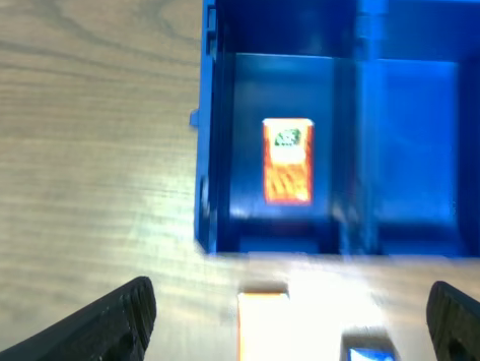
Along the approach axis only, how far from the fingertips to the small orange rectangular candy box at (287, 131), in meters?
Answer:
approx. 0.150 meters
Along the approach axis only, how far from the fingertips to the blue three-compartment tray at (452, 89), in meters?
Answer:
approx. 0.216 meters
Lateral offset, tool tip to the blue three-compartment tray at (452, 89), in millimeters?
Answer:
right 126 millimeters
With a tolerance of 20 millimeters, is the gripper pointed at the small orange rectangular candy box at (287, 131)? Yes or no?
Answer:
yes
